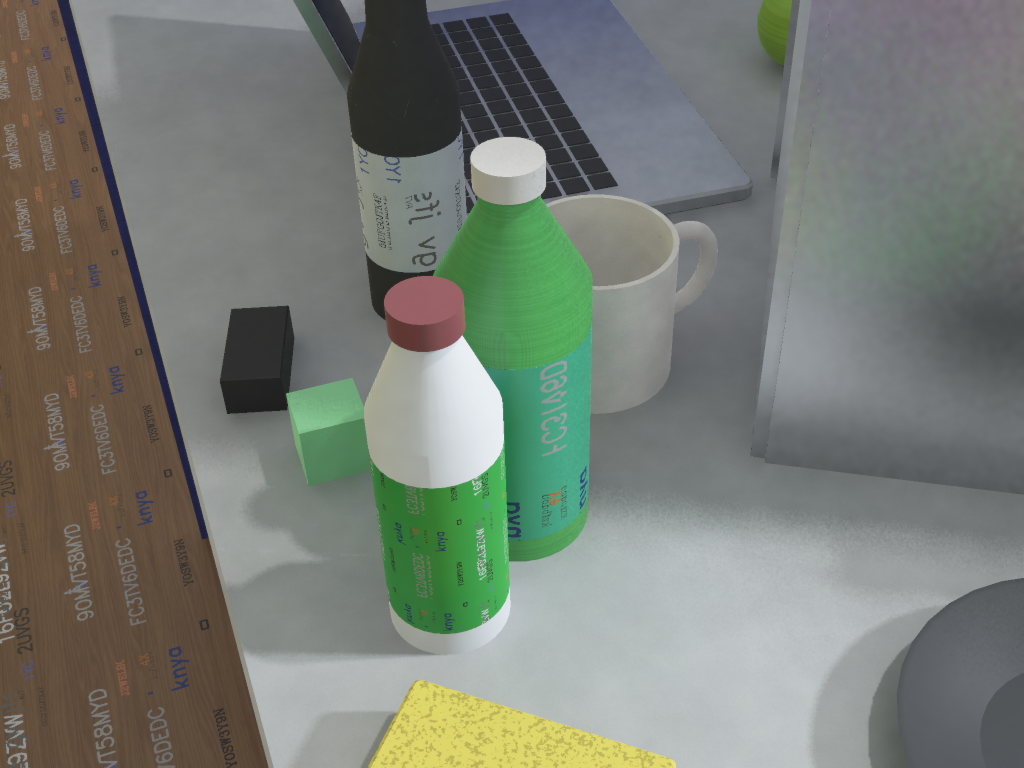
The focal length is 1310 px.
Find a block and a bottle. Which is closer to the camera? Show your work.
Block: pixel (329, 431), depth ~ 65.2 cm
Bottle: pixel (438, 474), depth ~ 51.3 cm
Comparison: 51.3 < 65.2
Answer: bottle
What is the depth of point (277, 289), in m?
0.797
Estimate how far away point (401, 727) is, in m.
0.532
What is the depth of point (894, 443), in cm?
64.9
